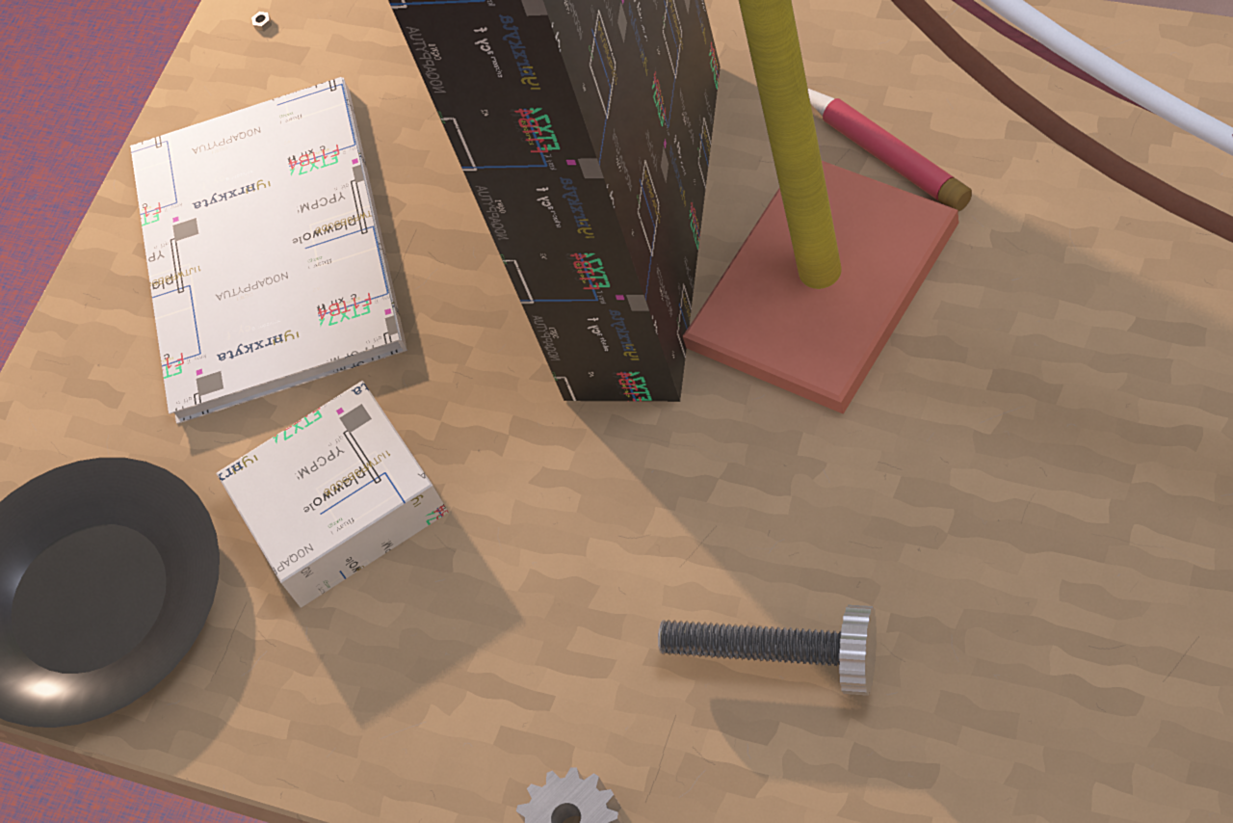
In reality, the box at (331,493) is 8.3 cm wide.
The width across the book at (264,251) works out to 12.5 cm.
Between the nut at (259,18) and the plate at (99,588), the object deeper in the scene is the nut.
